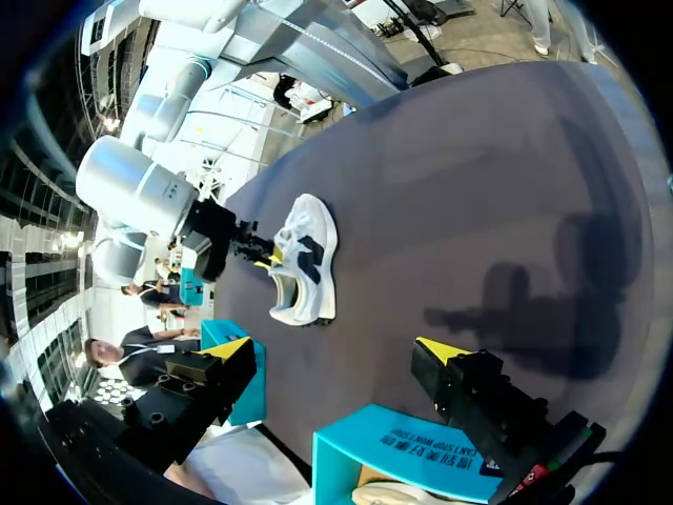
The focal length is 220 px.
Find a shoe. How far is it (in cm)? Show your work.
Location: (307, 241)
Edge pixels: (300, 325), (304, 195)
Span in the image = √((304 - 300)² + (325 - 195)²) = 130 px
Real span ≈ 27.2 cm
Depth = focal length × real span / span in the image = 220 × 27.2 / 130 = 46.0 cm
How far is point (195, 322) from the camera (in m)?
4.701
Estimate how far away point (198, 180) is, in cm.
368.0
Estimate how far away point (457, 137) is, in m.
0.295
